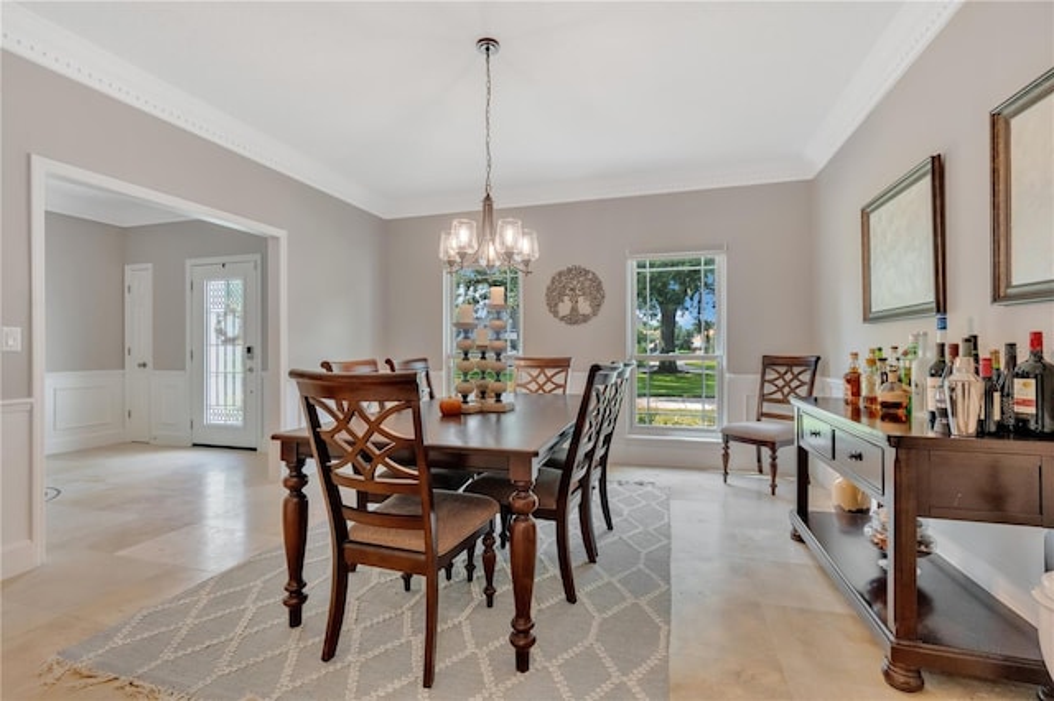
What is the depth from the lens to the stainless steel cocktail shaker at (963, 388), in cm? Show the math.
Edges: (961, 349), (961, 437)
True span across the line of sight ≈ 27.0 cm
Span in pixels = 437 - 349 = 88 px
Focal length ≈ 500 px
Distance = focal length * true span / span in pixels = 500 * 27.0 / 88 = 153.4 cm
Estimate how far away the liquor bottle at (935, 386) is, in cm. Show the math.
Edges: (943, 342), (930, 427)
True span across the line of sight ≈ 30.9 cm
Span in pixels = sqrt((943 - 930)^2 + (427 - 342)^2) = 86 px
Distance = focal length * true span / span in pixels = 500 * 30.9 / 86 = 179.7 cm
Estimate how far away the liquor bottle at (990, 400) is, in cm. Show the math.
Edges: (990, 355), (990, 434)
True span across the line of sight ≈ 24.4 cm
Span in pixels = 434 - 355 = 79 px
Distance = focal length * true span / span in pixels = 500 * 24.4 / 79 = 154.4 cm
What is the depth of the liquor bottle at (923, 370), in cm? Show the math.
Edges: (925, 331), (916, 421)
True span across the line of sight ≈ 37.0 cm
Span in pixels = sqrt((925 - 916)^2 + (421 - 331)^2) = 90 px
Distance = focal length * true span / span in pixels = 500 * 37.0 / 90 = 205.6 cm
